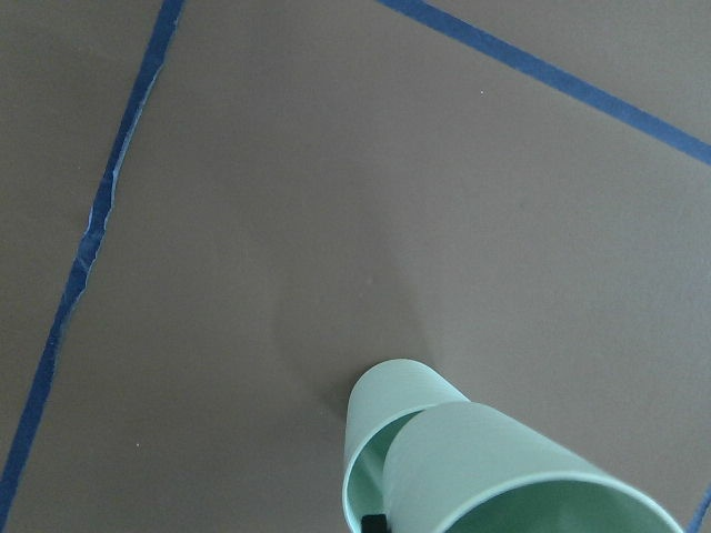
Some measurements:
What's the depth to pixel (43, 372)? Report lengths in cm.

26.4 cm

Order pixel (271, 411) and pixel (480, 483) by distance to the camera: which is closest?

Pixel (480, 483)

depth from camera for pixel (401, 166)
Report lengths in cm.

26.8 cm

